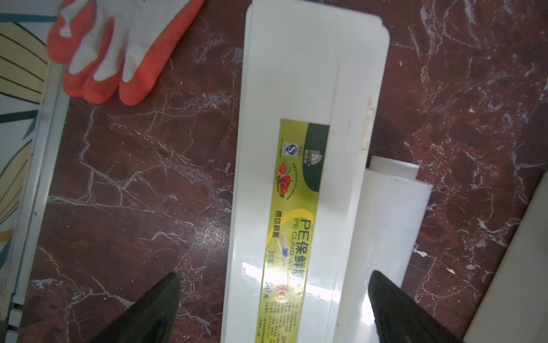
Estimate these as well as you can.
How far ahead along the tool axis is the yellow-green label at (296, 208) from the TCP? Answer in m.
Something like 0.036 m.
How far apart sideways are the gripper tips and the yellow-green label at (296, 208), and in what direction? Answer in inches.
Something like 0.6 in right.
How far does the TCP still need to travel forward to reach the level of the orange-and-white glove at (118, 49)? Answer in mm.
Roughly 123 mm ahead of the tips.
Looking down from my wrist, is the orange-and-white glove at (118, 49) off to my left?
yes
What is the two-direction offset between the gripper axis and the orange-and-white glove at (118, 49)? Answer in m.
It's 0.129 m left and 0.100 m up in the gripper's frame.
